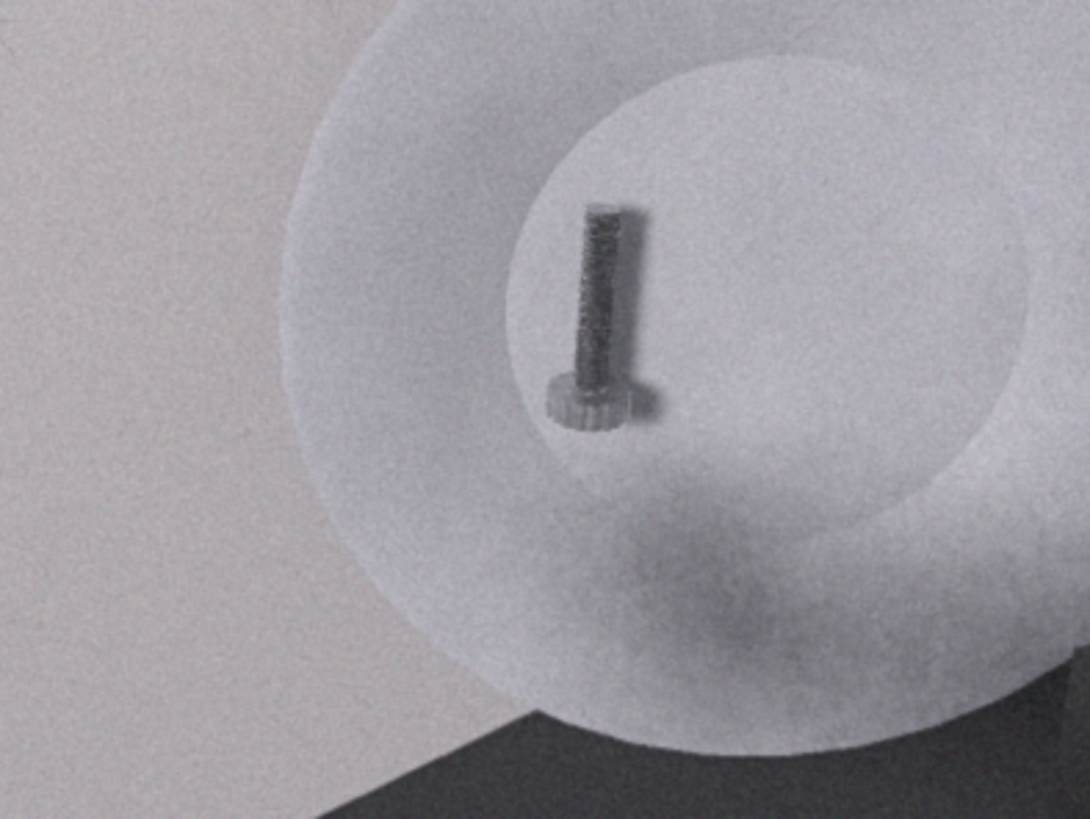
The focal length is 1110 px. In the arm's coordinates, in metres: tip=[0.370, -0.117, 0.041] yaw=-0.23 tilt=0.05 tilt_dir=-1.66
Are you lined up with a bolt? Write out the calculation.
Bolt: pixel (593, 383)
Spot straight below the gripper: (516, 300)
Error right in the image ≈ 0.013 m
Error up in the image ≈ -0.011 m
Image right, in the arm's axes = (cos(yaw), sin(yaw)) = (cos(-0.23), sin(-0.23)) = (0.974, -0.228)
Image up, in the arm's axes = (-sin(yaw), cos(yaw)) = (0.228, 0.974)
Move = error right × image right + error up × image up = 0.013 × (0.974, -0.228) + (-0.011) × (0.228, 0.974) = (0.010, -0.014) m
Goal = tip + move = (0.370, -0.117) + (0.010, -0.014) = (0.380, -0.131) m
Length of the move = √(0.010² + (-0.014)²) = 0.017 m
Lined up (within 0.02 m)? 0.017 < 0.02, so yes
